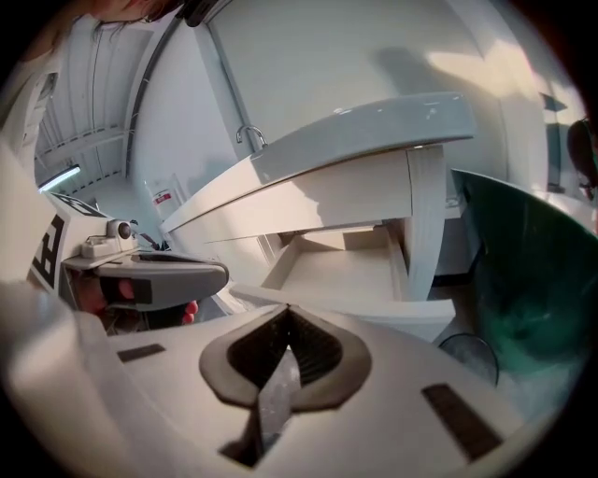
If I'm looking through this camera, how far away is point column 163, row 227? Answer: 0.528m
Identify whichever of the drawer at column 337, row 270 and point column 257, row 111 lies farther from the camera. Answer: point column 257, row 111
Which is nearest the camera out of point column 250, row 167 and point column 308, row 220? Answer: point column 250, row 167
depth from camera for point column 171, row 283 Answer: 0.078m
